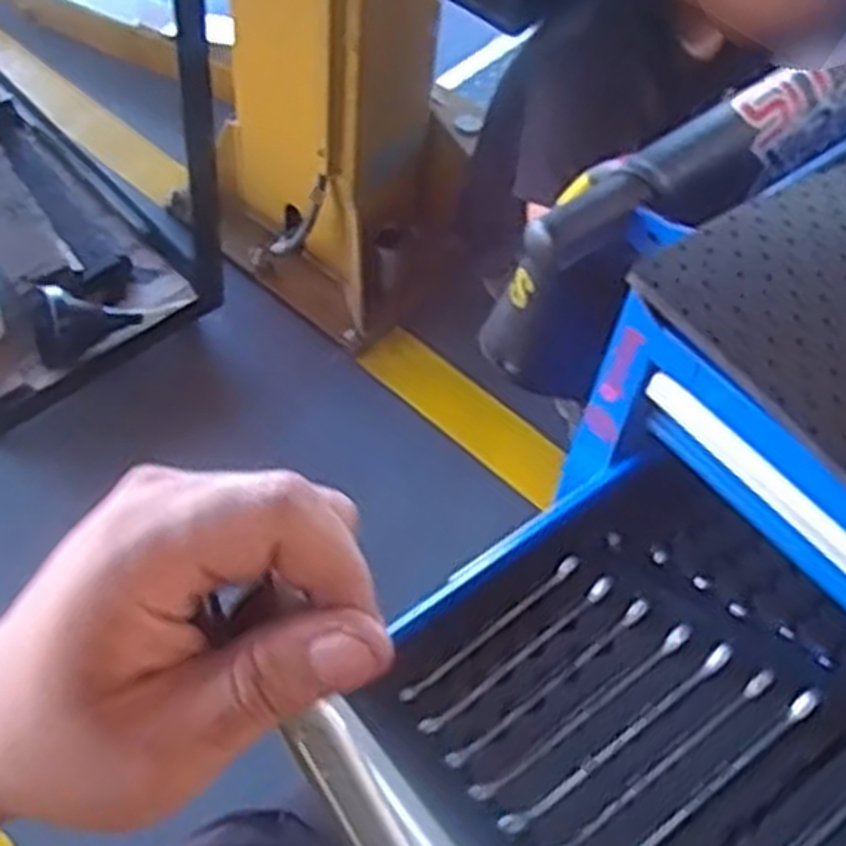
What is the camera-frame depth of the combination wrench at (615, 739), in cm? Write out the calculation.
Opposite edges: (503, 831), (731, 646)
Actual size parallel to the image plane ~ 17.2 cm
Size in pixels = sqrt((731 - 503)**2 + (831 - 646)**2) = 294 px
Focal length ~ 1090 px
Depth = focal length * actual size / size in pixels = 1090 * 17.2 / 294 = 63.8 cm
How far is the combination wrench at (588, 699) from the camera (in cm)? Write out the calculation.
Opposite edges: (468, 796), (684, 621)
Actual size parallel to the image plane ~ 16.5 cm
Size in pixels = sqrt((684 - 468)**2 + (796 - 621)**2) = 278 px
Depth = focal length * actual size / size in pixels = 1090 * 16.5 / 278 = 64.7 cm
